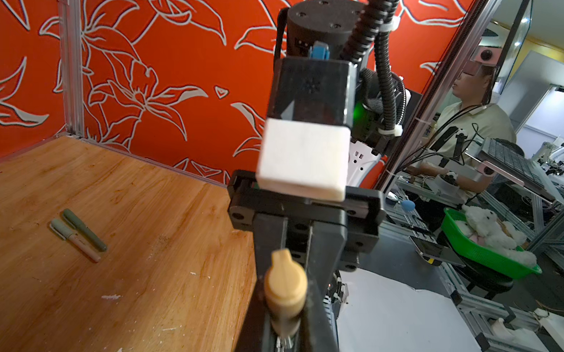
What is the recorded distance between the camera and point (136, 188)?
629 mm

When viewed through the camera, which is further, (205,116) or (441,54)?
(205,116)

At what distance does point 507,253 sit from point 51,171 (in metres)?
1.65

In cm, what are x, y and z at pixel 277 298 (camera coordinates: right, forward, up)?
(-0.1, 7.2, -3.2)

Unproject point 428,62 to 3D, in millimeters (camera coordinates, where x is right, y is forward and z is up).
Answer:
(387, 623, 282)

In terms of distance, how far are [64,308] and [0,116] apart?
48.9 centimetres

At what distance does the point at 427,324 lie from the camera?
2.003ft

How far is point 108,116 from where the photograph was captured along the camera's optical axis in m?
0.78

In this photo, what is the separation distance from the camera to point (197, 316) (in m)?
0.45

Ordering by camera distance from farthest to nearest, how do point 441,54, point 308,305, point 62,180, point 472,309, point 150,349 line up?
1. point 472,309
2. point 441,54
3. point 62,180
4. point 150,349
5. point 308,305

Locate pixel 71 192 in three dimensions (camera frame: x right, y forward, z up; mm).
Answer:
(-480, 552, -33)

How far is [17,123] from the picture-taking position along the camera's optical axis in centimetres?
59.8

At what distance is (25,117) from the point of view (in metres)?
0.61

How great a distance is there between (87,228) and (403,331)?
699 mm

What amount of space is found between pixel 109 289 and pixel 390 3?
54.1 centimetres

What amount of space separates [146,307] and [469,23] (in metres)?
0.90

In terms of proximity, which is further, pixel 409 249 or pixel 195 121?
pixel 409 249

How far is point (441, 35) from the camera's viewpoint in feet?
1.94

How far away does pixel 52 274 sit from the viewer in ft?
1.38

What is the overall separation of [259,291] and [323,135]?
2.17 inches

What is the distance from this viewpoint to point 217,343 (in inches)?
16.92

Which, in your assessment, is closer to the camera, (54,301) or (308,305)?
(308,305)

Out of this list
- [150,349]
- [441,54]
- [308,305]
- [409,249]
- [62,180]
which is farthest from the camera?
[409,249]
